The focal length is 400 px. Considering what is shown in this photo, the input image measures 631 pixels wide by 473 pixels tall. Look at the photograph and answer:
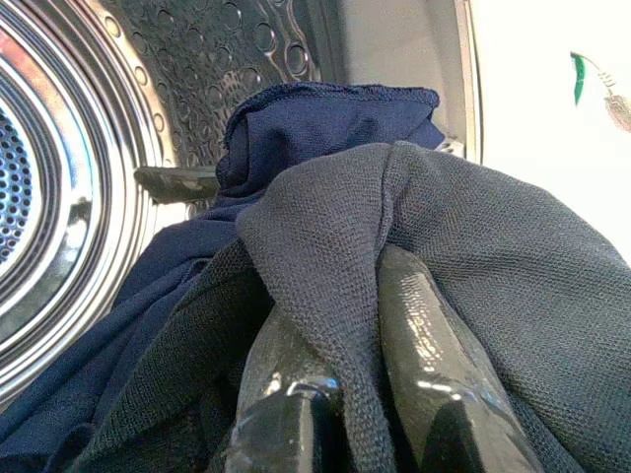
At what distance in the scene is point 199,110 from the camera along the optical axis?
1.518 ft

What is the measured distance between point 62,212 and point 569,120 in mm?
555

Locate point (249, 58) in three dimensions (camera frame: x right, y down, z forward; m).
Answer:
(-0.063, -0.161, 0.363)

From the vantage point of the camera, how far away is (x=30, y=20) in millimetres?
470

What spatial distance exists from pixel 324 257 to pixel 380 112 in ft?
0.329

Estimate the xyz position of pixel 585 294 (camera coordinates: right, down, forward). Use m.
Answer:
(0.055, 0.012, 0.083)

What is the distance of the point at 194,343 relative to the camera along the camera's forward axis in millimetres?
77

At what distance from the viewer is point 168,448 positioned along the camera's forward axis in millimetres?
72

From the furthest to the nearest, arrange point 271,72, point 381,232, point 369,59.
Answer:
point 271,72
point 369,59
point 381,232

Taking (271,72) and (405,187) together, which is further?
(271,72)

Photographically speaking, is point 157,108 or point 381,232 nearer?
point 381,232

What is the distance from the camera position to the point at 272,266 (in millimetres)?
68

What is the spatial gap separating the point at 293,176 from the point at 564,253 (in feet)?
0.202

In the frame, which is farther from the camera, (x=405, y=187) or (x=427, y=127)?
(x=427, y=127)

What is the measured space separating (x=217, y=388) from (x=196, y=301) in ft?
0.058

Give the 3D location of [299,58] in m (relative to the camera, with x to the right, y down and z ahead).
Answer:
(-0.015, -0.136, 0.307)

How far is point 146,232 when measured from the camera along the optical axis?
0.535 m

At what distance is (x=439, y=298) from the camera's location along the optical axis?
7.4 cm

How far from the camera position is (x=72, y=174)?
52.0 cm

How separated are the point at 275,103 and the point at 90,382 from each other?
111 millimetres

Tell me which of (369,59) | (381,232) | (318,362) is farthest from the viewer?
(369,59)

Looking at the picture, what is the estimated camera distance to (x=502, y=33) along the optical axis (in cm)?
18.8

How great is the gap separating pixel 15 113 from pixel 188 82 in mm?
235
